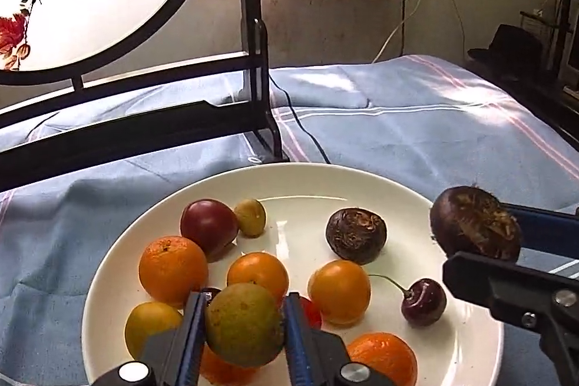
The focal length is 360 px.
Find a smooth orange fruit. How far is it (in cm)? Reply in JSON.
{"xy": [174, 267], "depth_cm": 21.7}
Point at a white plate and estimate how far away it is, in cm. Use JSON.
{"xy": [459, 352], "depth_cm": 17.5}
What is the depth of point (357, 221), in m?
0.243
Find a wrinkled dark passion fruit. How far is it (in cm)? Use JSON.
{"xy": [469, 219], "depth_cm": 11.1}
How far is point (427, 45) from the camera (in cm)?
100.3
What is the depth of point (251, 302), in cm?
10.6
